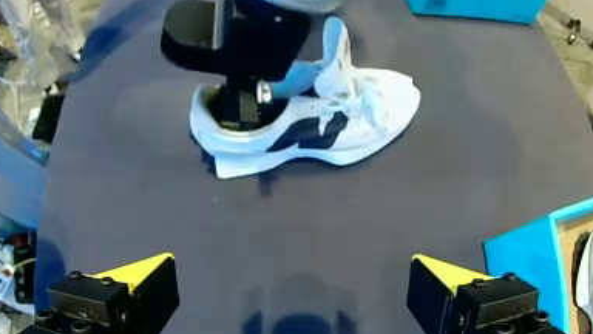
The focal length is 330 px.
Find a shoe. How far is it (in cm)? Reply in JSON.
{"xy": [360, 109], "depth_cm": 37.5}
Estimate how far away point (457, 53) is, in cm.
49.9
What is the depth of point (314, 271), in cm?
36.0
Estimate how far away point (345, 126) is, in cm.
38.0
